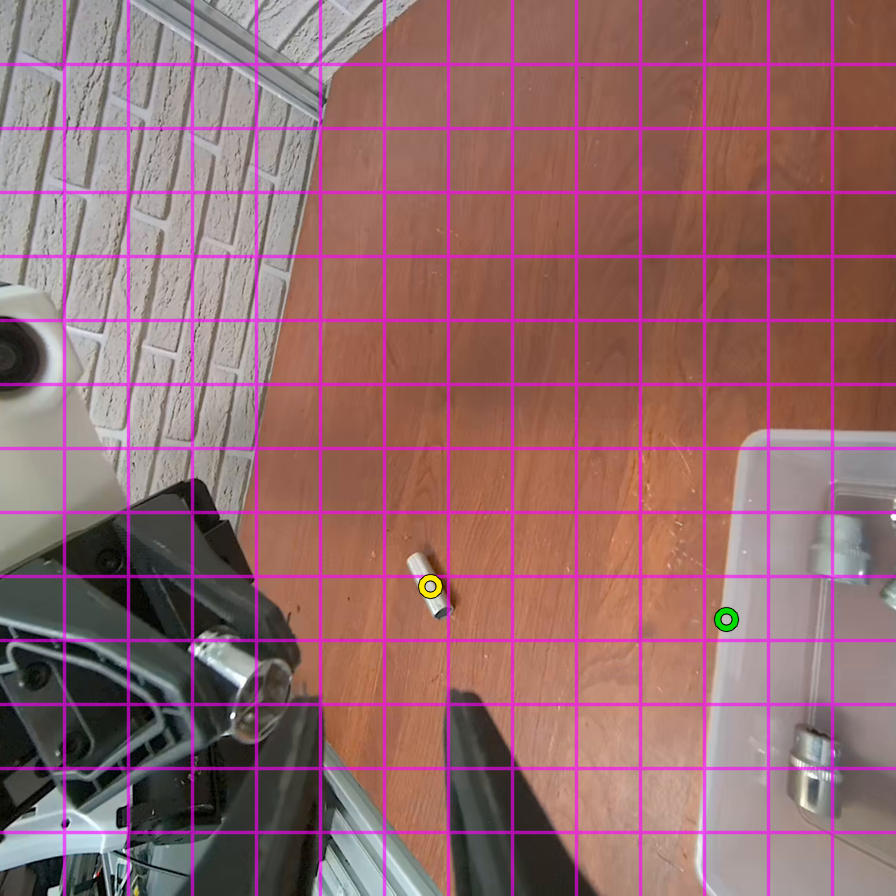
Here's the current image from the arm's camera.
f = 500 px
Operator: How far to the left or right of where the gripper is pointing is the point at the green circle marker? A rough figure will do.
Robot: 115 millimetres right.
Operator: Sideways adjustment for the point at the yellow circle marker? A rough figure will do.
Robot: 29 millimetres right.
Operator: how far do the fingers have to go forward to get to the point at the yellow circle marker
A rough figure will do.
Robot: 222 millimetres.
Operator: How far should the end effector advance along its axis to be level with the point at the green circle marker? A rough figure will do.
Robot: 66 millimetres.
